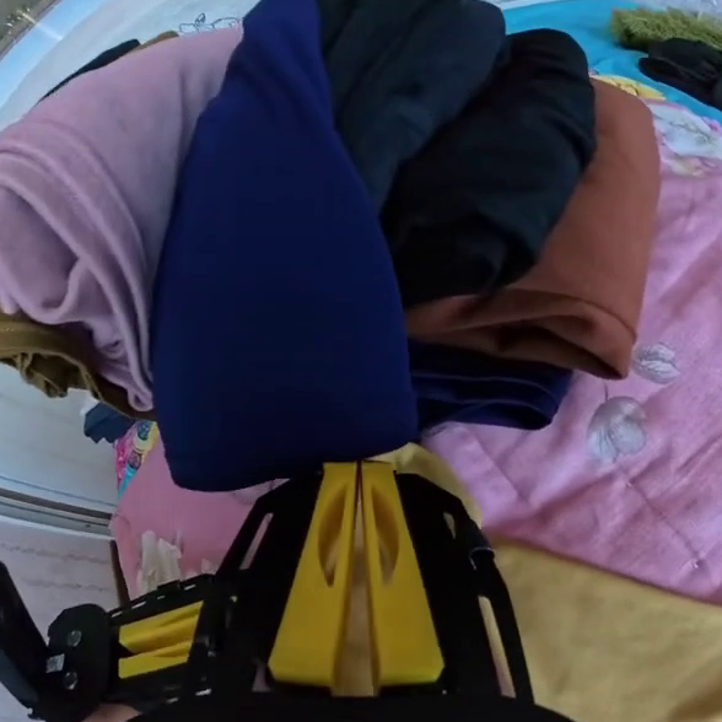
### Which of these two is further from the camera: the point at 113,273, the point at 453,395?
point at 453,395

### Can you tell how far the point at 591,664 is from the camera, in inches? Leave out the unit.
2.9

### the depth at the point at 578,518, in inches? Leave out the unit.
4.3

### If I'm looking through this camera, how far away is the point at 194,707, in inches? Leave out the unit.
1.2

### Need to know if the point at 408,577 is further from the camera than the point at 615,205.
no

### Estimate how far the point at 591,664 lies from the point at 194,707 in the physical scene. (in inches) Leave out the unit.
5.3

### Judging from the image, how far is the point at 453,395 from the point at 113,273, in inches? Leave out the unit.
5.6

